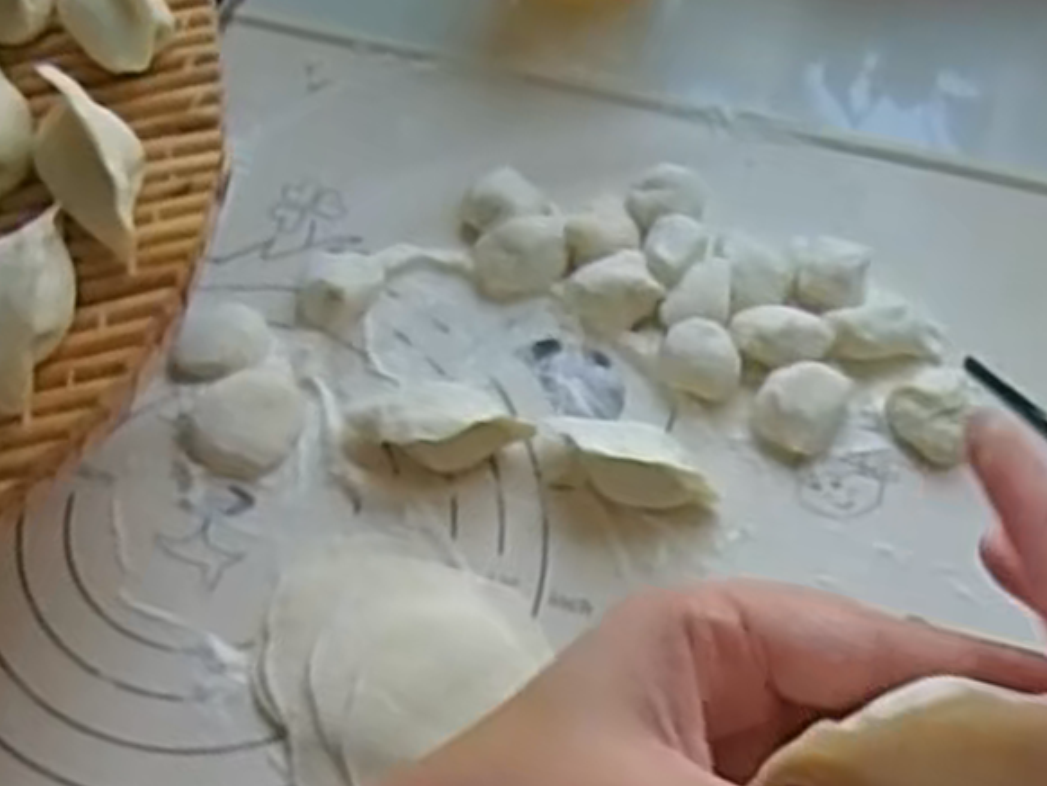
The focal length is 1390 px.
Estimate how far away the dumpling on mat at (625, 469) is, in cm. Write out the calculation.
Edges: (538, 457), (702, 470)
Actual size ≈ 5.8 cm
Size in pixels = √((702 - 538)² + (470 - 457)²) = 165 px
Distance = focal length · actual size / size in pixels = 1390 · 5.8 / 165 = 48.9 cm
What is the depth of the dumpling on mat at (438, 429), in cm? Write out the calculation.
Edges: (346, 414), (532, 431)
Actual size ≈ 6.8 cm
Size in pixels = √((532 - 346)² + (431 - 414)²) = 187 px
Distance = focal length · actual size / size in pixels = 1390 · 6.8 / 187 = 50.5 cm
